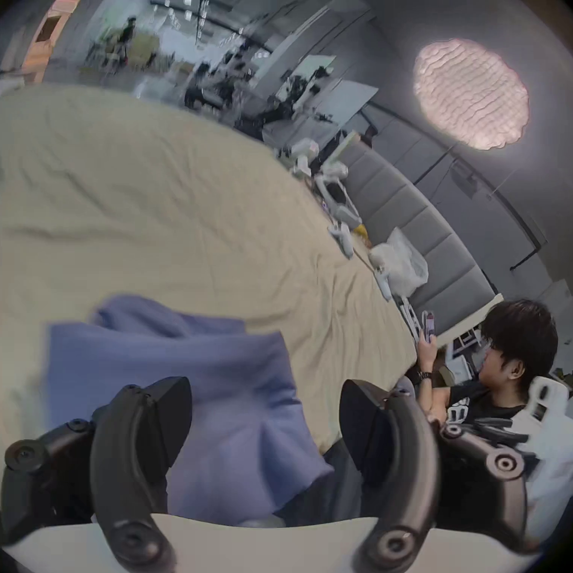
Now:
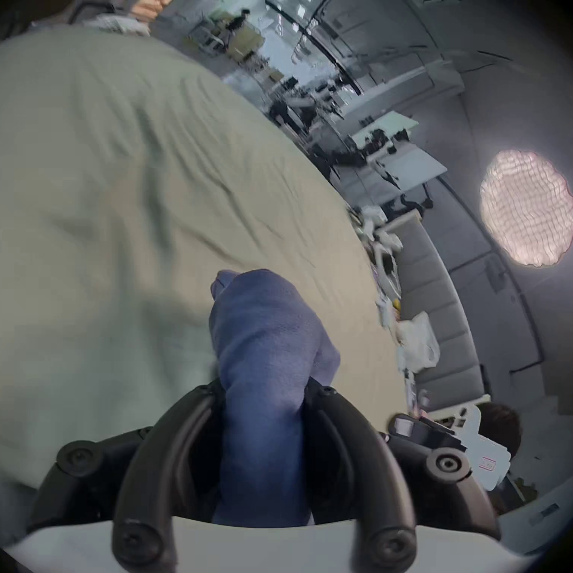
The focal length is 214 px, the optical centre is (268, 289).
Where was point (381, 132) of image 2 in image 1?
[299, 77]
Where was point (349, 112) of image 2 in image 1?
[265, 73]
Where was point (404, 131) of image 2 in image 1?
[321, 68]
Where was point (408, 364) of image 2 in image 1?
[396, 289]
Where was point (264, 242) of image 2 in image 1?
[115, 204]
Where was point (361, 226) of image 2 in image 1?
[295, 165]
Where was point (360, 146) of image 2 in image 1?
[283, 99]
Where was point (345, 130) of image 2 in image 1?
[268, 91]
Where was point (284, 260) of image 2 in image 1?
[147, 213]
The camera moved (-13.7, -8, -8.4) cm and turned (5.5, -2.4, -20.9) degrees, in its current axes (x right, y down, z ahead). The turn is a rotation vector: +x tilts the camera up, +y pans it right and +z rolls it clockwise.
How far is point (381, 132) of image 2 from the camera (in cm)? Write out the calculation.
Match in image 1: (299, 77)
Lens distortion: too large to triangulate
Depth by eye ≈ 199.1 cm
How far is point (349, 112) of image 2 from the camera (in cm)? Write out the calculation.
Match in image 1: (265, 73)
Lens distortion: too large to triangulate
Depth by eye ≈ 386.4 cm
